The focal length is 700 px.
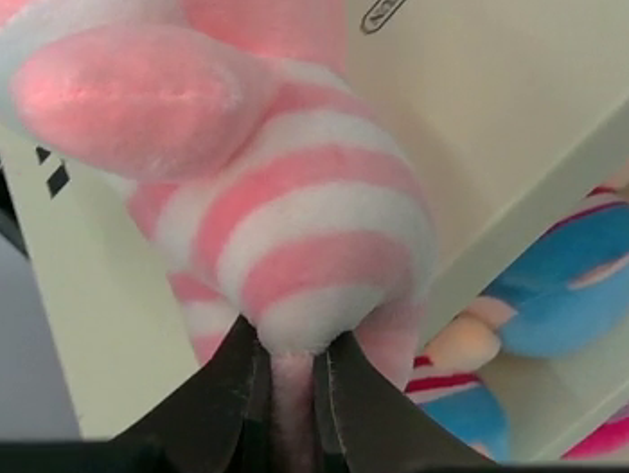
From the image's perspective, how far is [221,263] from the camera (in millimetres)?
128

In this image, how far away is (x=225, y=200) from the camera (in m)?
0.13

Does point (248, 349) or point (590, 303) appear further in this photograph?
point (590, 303)

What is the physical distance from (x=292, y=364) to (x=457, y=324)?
22.5 cm

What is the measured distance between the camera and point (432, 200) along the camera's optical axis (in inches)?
7.65

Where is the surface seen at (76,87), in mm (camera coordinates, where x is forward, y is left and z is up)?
(118, 41, 25)

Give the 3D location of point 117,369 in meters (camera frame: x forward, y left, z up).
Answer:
(0.245, 0.069, -0.047)

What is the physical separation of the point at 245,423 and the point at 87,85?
0.220 feet

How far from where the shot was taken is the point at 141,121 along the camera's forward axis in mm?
121

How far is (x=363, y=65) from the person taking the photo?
226mm

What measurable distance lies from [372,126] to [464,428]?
209 mm

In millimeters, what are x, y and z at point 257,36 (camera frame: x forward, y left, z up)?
(147, 12, 42)

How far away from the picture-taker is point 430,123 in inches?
7.99

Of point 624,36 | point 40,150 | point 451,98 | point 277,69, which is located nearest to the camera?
point 277,69

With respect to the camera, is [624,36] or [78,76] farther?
[624,36]

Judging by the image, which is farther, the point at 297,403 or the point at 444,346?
the point at 444,346

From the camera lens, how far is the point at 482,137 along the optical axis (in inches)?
7.52

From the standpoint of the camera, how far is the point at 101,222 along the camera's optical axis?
0.28m

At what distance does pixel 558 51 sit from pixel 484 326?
0.534 feet

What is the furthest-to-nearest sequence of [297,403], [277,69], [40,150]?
[40,150] > [277,69] > [297,403]

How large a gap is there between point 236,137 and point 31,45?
0.04m

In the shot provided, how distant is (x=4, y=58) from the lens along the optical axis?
131mm

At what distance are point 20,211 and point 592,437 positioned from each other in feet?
1.27
